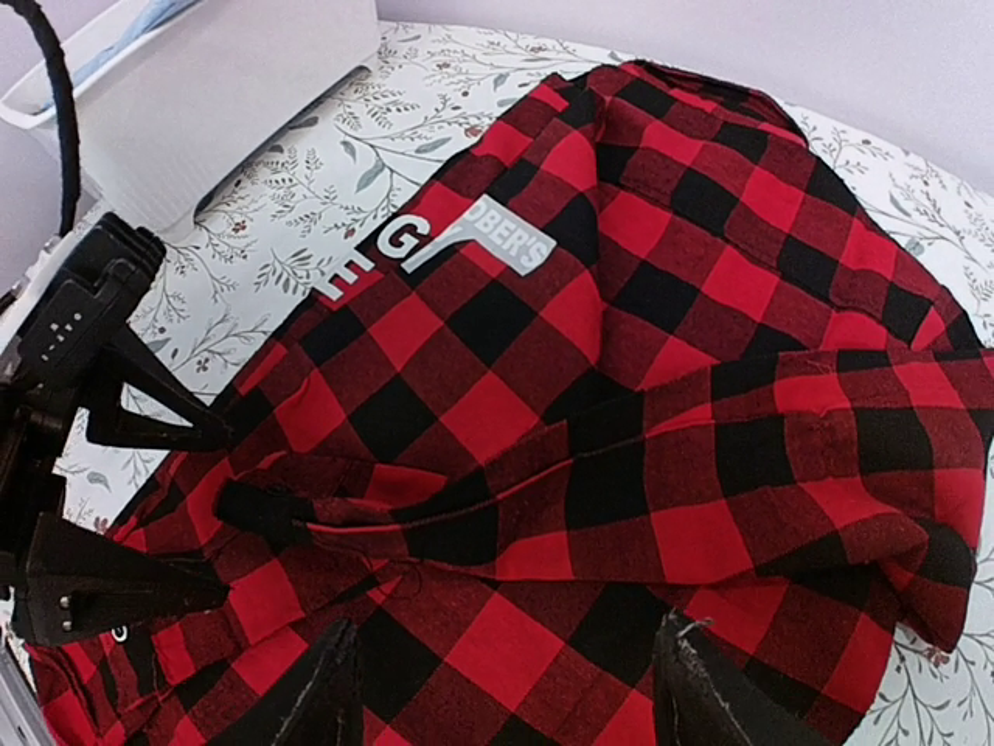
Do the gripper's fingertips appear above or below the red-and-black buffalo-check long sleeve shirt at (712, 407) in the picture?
below
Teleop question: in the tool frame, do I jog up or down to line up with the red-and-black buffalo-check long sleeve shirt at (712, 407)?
down
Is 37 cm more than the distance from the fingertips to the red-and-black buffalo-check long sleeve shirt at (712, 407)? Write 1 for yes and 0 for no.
1
